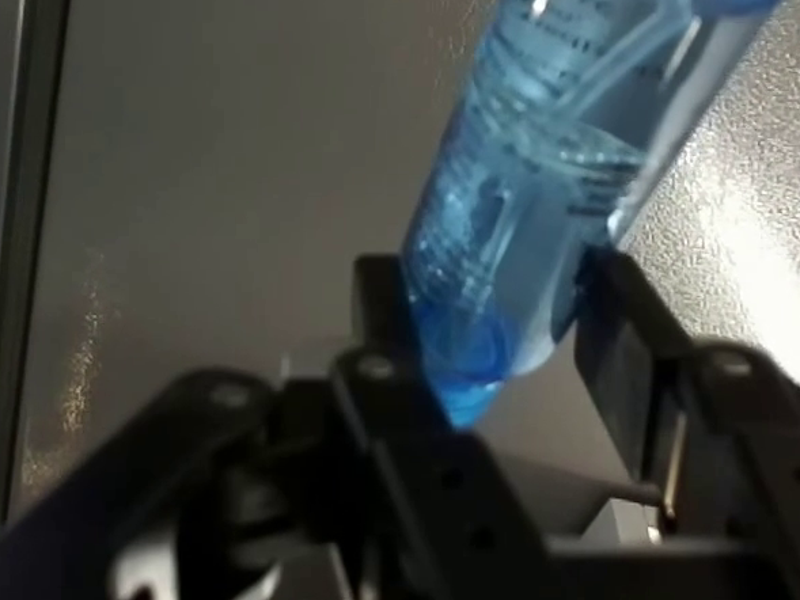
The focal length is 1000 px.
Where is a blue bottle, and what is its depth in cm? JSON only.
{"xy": [586, 84], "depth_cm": 13.1}
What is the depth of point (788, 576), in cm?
8.4
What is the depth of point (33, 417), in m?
0.566
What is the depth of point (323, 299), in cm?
51.1
